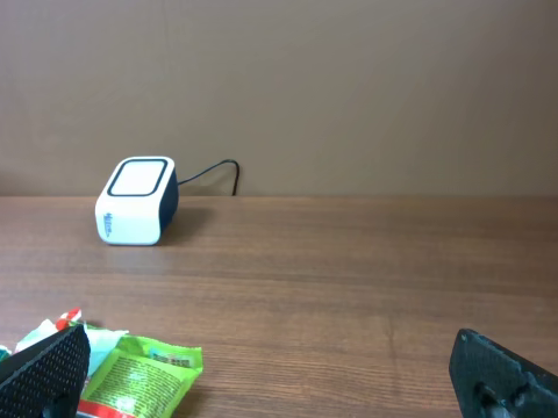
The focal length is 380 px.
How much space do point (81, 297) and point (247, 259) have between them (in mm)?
189

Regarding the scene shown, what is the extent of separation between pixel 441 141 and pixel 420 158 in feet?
0.129

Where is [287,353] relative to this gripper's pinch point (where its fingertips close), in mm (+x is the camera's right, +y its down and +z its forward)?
(10, 92, 236)

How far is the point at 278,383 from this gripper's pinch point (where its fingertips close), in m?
0.233

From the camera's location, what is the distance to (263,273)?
438 millimetres

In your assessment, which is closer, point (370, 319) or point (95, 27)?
point (370, 319)

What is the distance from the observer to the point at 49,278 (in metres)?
0.442

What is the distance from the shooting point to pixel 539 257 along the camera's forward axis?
448mm

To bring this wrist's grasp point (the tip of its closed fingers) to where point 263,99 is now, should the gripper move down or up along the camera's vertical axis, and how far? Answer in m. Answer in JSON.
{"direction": "up", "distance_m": 0.202}

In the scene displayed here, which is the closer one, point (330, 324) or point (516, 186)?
point (330, 324)

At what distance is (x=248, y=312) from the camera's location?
0.380 metres

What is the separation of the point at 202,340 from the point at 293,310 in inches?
3.67

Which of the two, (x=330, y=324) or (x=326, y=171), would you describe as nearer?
(x=330, y=324)

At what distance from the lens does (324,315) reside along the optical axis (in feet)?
1.224

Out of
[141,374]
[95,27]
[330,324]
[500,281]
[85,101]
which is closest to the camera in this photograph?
[141,374]

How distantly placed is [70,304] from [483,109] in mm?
600

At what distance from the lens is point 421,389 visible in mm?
295

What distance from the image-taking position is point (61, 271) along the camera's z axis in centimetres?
45.4

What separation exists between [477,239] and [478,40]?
0.272 metres

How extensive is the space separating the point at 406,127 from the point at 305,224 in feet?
0.711

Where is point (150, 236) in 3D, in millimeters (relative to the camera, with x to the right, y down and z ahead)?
(-171, 36, 498)

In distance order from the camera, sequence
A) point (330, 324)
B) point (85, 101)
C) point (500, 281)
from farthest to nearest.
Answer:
point (85, 101), point (500, 281), point (330, 324)

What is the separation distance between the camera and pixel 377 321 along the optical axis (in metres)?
0.363

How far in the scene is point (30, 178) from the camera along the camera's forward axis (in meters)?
0.666

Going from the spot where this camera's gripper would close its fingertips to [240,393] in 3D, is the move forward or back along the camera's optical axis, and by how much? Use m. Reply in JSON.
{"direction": "forward", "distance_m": 0.201}

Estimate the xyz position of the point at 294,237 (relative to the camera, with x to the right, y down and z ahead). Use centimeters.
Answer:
(2.1, 3.8, 51.1)

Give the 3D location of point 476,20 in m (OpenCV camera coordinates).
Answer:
(0.263, -0.252, 0.504)
